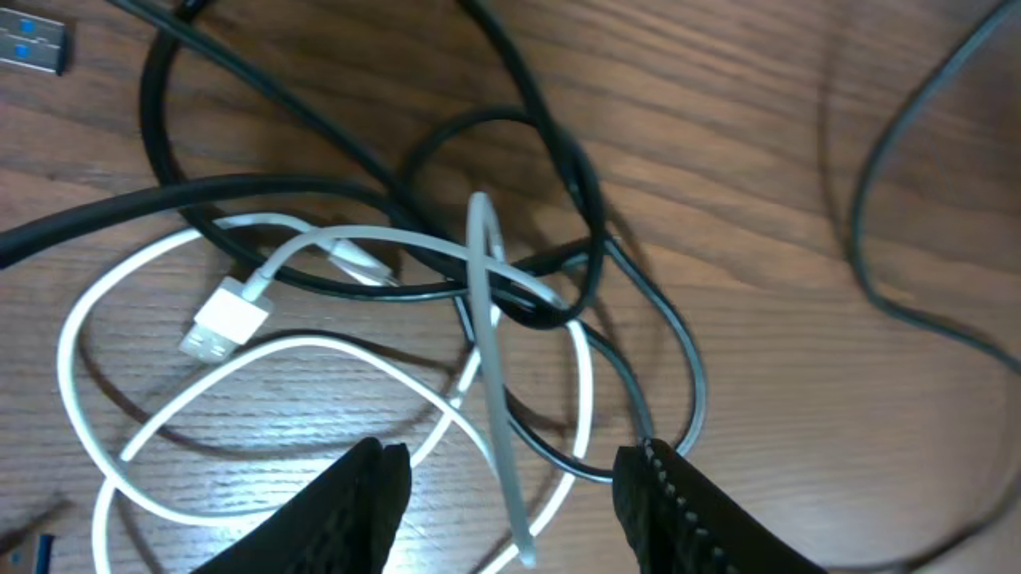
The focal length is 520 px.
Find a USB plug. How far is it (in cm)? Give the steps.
Location: (232, 316)
Endpoints: (203, 308), (247, 342)
Span in the image = √((247 - 203)² + (342 - 308)²) = 56 px
Actual span ≈ 1.4 cm
Depth = focal length · actual span / span in the image = 520 · 1.4 / 56 = 13.0 cm
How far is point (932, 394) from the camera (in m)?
0.263
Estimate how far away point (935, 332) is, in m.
0.257
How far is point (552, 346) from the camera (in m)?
0.181
